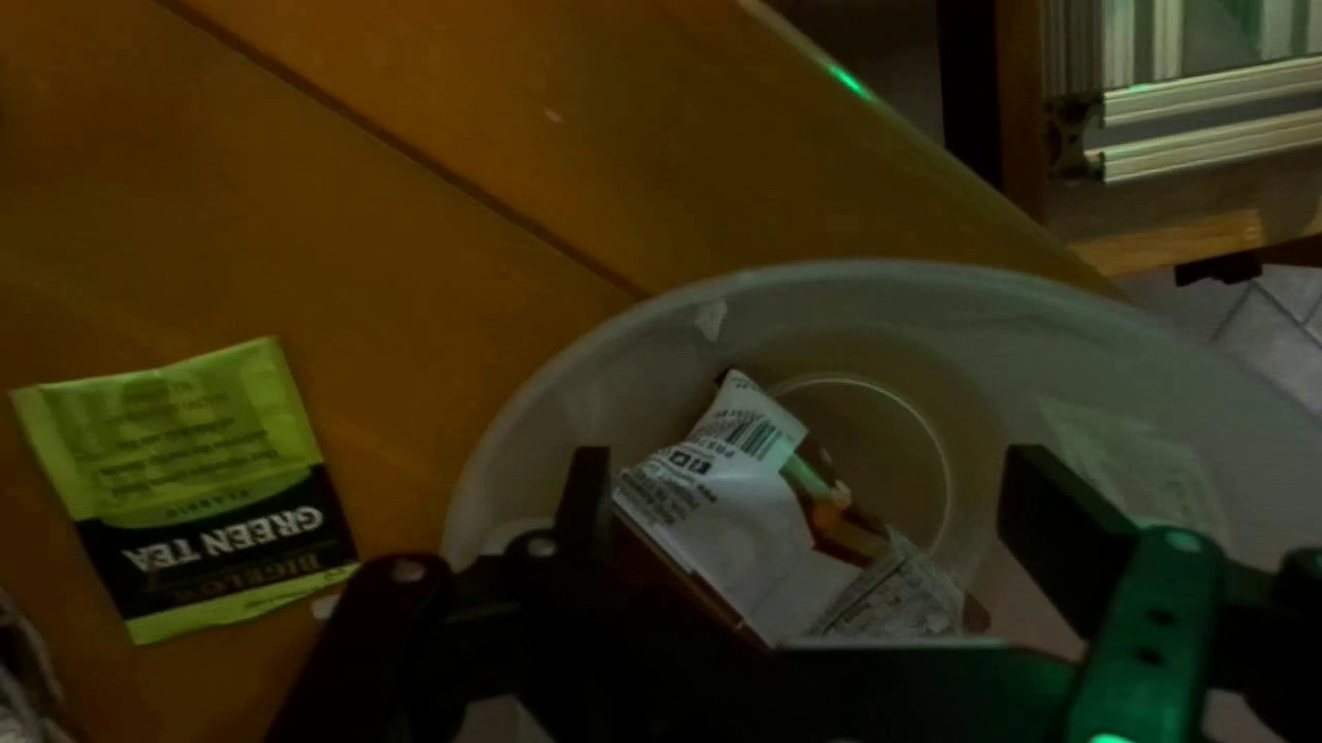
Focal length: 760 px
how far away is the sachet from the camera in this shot It's roughly 8.2 inches from the lens.
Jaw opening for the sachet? I'd put it at 2.7 inches.
